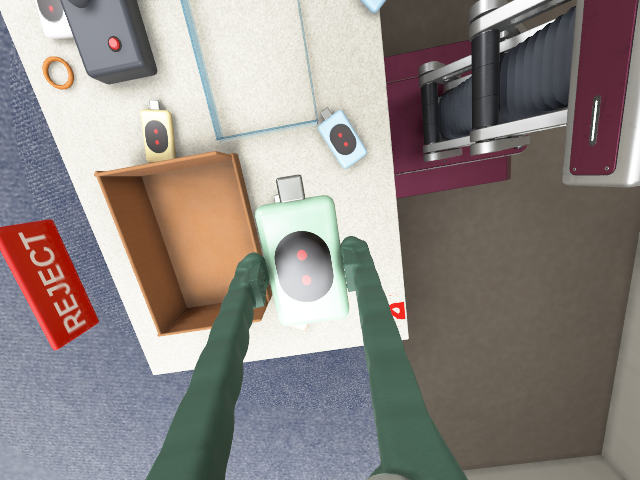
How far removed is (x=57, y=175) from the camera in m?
0.473

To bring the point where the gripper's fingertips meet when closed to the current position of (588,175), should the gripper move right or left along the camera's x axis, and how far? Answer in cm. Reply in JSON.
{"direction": "right", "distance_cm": 33.3}

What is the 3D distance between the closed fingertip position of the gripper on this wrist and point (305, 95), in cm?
37.4

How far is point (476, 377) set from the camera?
4.881 feet

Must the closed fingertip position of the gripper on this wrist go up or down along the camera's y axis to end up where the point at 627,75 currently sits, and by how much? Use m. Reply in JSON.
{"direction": "up", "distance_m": 0.179}

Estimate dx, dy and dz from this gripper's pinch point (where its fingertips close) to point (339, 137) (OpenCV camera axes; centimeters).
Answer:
(4.6, -20.0, 26.0)

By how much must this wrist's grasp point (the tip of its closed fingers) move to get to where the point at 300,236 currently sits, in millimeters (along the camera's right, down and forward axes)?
(-2, -18, -14)

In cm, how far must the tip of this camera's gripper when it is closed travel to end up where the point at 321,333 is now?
42.9

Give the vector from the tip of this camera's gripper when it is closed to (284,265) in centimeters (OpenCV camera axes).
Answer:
(-1.3, 0.2, -0.9)

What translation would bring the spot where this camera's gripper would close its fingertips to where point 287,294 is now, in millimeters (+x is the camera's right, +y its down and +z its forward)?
(-12, 23, -3)

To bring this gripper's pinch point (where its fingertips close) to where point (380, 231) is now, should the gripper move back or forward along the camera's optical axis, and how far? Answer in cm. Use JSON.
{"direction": "forward", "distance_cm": 31.8}

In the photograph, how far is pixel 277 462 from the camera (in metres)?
0.667

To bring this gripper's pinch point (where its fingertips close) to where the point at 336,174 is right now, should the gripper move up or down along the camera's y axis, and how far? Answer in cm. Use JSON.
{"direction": "up", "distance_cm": 14.1}

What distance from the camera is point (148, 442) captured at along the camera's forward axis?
25.61 inches

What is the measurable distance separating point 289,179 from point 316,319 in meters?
0.100

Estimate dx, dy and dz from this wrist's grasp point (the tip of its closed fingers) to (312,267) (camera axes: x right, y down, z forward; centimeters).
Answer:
(0.6, 0.3, -0.8)

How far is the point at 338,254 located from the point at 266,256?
49mm

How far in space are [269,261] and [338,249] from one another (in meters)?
0.048

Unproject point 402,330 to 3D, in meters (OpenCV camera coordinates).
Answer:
(0.188, 0.206, 0.549)

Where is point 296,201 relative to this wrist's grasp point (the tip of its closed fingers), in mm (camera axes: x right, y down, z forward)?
(-4, -41, -16)
